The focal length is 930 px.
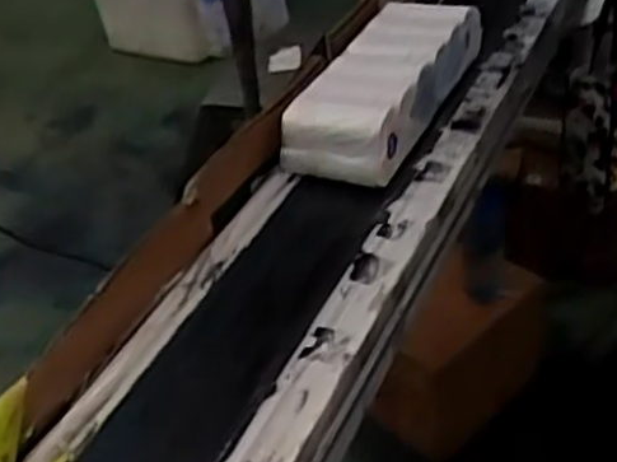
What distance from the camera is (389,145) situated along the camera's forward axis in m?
1.165

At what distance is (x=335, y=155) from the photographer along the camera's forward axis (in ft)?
3.777

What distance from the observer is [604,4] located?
1.748 metres

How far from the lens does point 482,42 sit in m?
1.418

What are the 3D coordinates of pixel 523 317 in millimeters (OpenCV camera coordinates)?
(421, 169, 1808)

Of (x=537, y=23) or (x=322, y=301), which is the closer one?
(x=322, y=301)

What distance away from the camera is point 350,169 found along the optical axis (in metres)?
1.157

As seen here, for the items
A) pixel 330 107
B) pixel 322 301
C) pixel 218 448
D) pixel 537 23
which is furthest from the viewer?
pixel 537 23

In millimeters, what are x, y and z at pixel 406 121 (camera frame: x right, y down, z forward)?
(127, -142, 1200)

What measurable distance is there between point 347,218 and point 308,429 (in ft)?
1.097

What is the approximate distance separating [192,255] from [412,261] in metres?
0.249

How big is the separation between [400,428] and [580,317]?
54.7 centimetres

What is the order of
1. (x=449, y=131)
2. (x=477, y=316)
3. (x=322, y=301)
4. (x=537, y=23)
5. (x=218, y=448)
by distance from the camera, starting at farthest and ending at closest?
(x=477, y=316) → (x=537, y=23) → (x=449, y=131) → (x=322, y=301) → (x=218, y=448)

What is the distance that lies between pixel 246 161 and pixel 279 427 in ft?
1.385

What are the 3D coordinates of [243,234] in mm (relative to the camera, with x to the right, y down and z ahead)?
(-79, 5, 1126)

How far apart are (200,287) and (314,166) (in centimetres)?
23.8

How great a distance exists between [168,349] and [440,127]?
0.551 meters

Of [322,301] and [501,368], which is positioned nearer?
[322,301]

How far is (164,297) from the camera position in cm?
101.2

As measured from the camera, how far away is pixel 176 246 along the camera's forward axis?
102.2 cm

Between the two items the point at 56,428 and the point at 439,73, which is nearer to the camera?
the point at 56,428

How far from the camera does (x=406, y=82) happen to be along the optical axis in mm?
1204

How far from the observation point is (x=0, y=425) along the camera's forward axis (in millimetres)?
817
